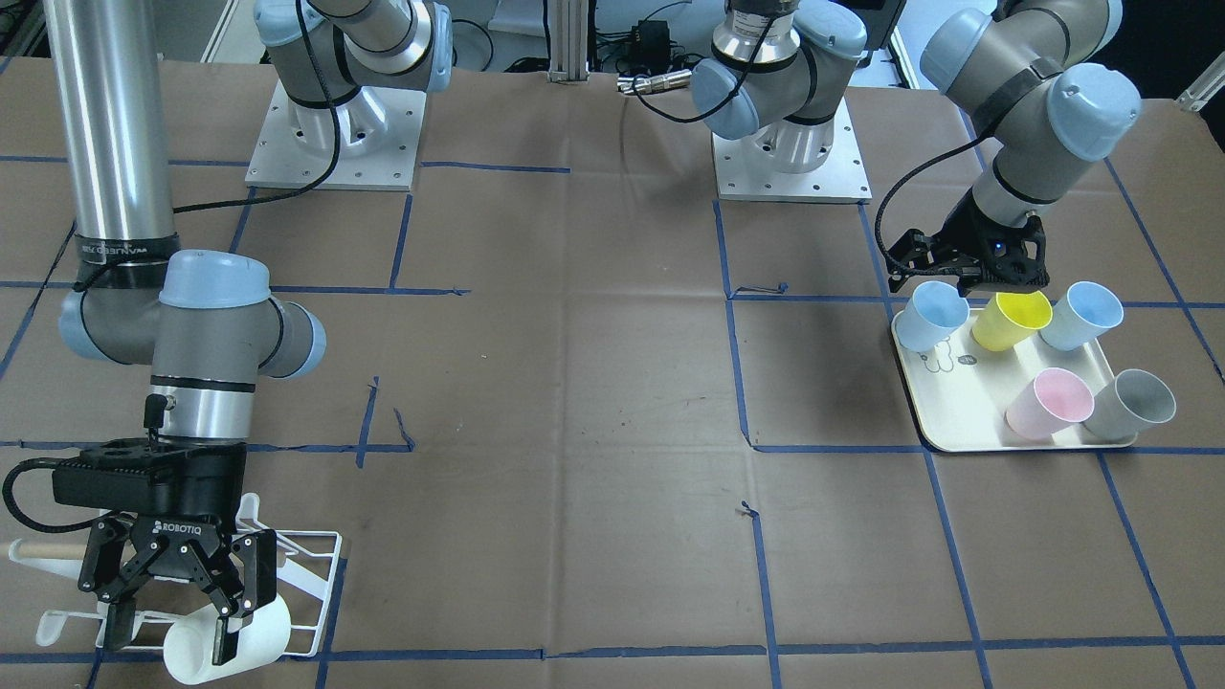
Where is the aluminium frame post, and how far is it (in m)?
(567, 19), 1.090 m
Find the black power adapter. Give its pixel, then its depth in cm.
(650, 37), 227.1 cm
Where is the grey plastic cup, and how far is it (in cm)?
(1132, 402), 87.8 cm
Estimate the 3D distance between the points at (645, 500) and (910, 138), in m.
0.81
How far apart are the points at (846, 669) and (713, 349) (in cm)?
42.4
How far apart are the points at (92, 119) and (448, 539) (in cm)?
53.8
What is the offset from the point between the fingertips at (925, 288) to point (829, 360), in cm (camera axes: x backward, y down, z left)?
-7.9, 9.4, 10.0
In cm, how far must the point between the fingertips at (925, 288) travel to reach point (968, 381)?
16.9
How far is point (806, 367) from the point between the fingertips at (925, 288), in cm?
18.5
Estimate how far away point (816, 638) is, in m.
0.76
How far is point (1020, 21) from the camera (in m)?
0.65
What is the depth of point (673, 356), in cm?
92.9
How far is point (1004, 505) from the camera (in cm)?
84.4
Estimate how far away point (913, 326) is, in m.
0.90
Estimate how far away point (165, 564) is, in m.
0.53
